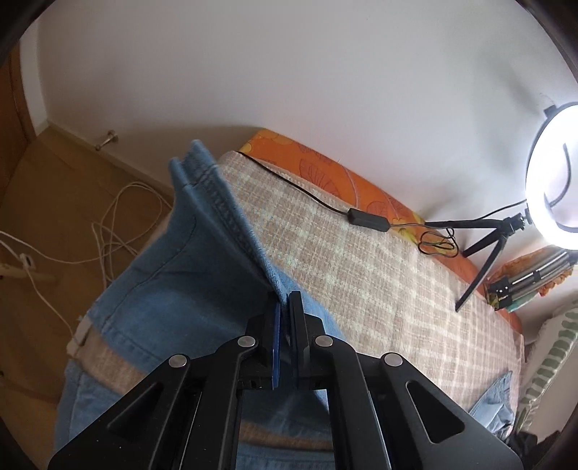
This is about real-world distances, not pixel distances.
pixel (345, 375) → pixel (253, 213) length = 225 mm
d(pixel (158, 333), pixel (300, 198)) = 231 mm
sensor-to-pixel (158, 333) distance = 155 mm
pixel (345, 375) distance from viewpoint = 58 mm
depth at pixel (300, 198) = 292 mm
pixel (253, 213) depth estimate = 263 mm
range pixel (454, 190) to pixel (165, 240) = 446 mm
